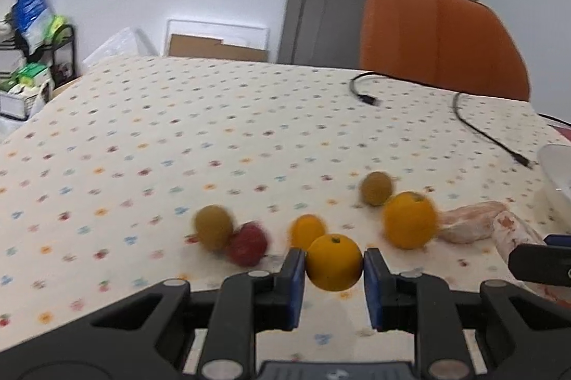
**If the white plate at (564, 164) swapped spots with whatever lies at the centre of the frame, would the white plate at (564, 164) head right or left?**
Left.

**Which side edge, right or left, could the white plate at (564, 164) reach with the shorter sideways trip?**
Right.

